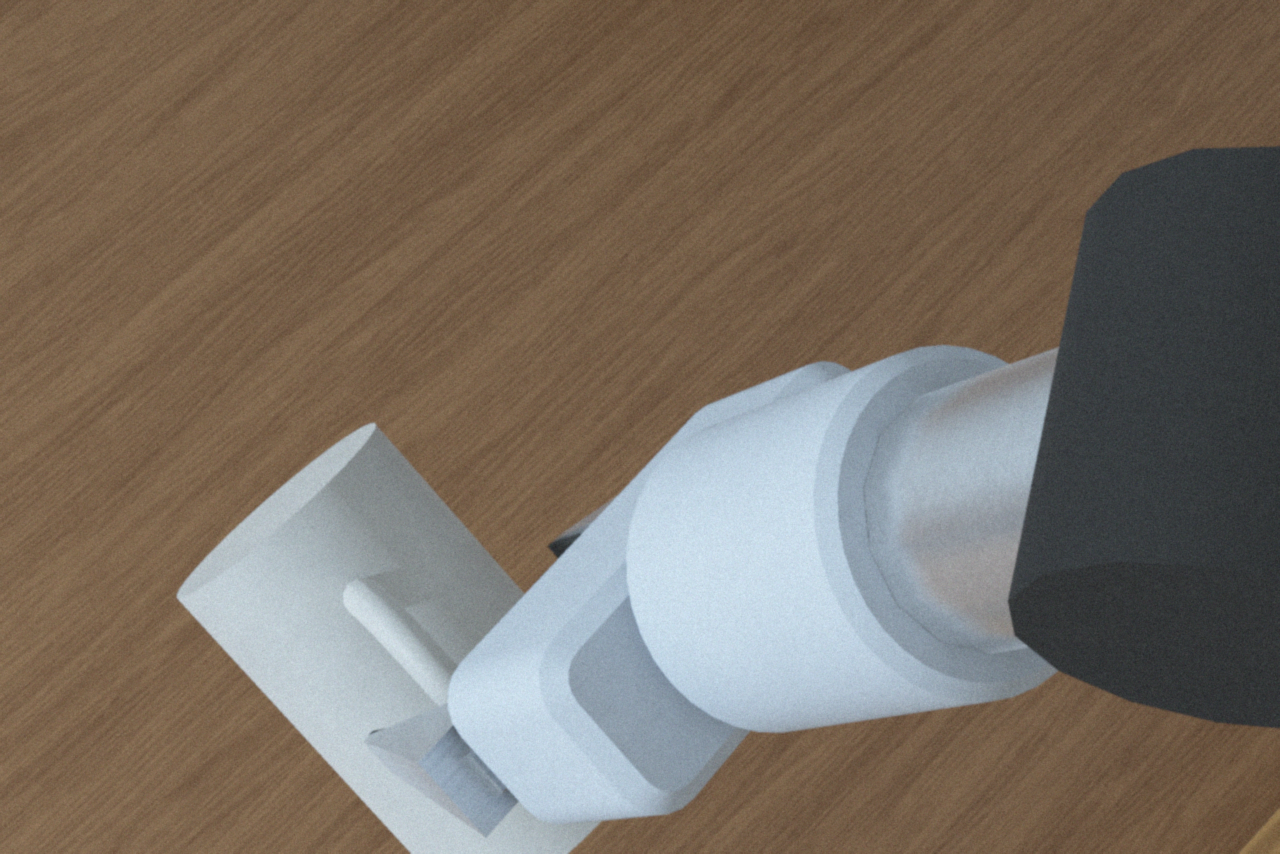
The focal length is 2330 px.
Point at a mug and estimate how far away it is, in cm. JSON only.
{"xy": [354, 603], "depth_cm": 57.4}
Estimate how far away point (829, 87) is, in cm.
176.6
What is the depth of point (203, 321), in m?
1.689
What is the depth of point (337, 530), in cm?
59.1
